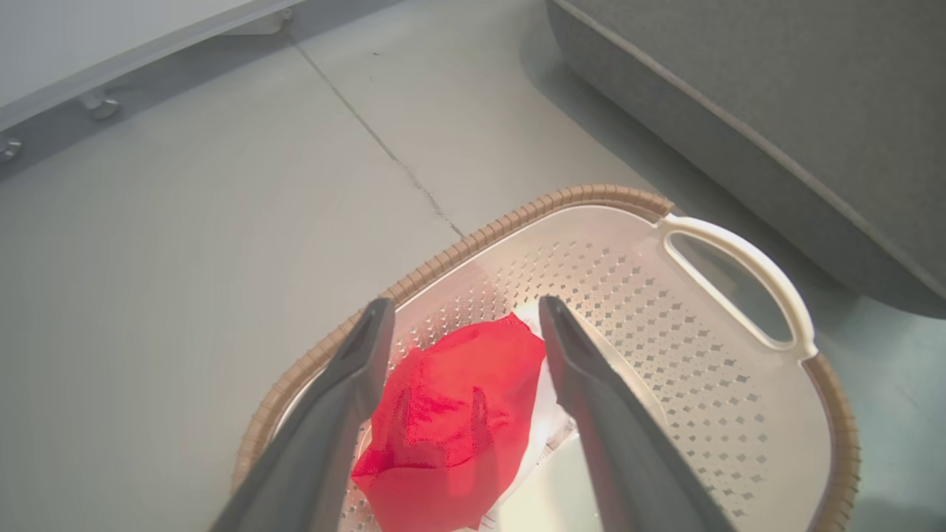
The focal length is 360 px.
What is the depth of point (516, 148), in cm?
48.1
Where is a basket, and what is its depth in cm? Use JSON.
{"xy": [754, 414], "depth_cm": 22.1}
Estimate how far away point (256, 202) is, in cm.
42.1
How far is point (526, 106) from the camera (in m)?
0.515
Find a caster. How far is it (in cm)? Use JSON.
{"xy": [103, 106], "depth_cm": 43.5}
